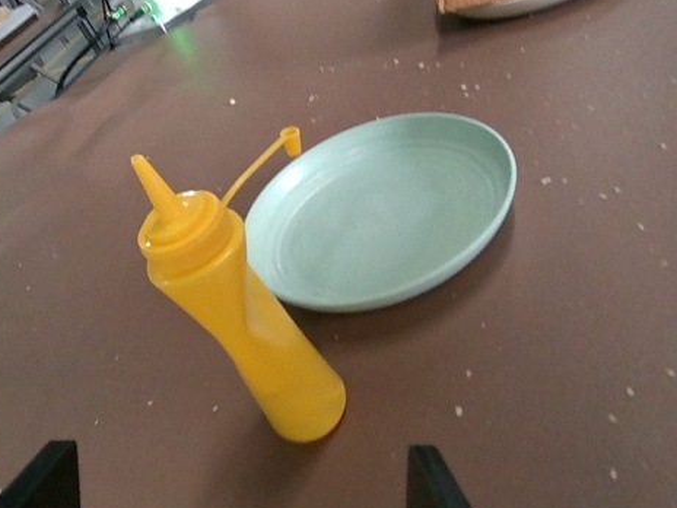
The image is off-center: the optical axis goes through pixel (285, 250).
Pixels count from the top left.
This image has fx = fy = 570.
What translation, in meters, carries the fingertip point onto the yellow squeeze bottle? Express it along the camera axes: x right, y down, z forward. -0.026, -0.065, 0.060
